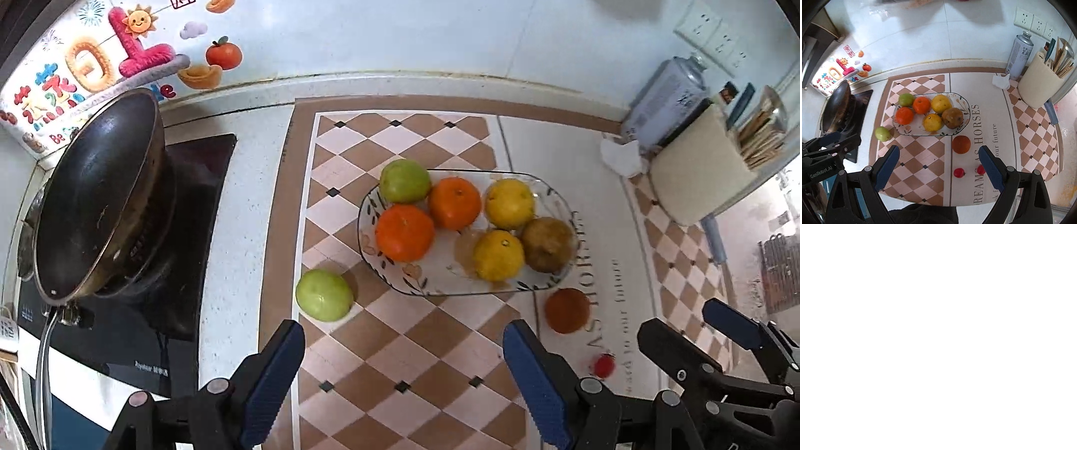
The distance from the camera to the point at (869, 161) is 34.0 centimeters.
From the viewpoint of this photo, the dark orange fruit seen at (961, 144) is 28.0 centimeters away.
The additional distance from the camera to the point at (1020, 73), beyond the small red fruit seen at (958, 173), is 7.4 centimeters.
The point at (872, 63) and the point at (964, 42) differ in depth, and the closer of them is the point at (964, 42).
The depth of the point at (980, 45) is 34.4 centimeters.
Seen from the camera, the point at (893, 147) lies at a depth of 10.2 centimeters.
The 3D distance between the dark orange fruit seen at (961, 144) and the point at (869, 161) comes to 36.8 centimeters.
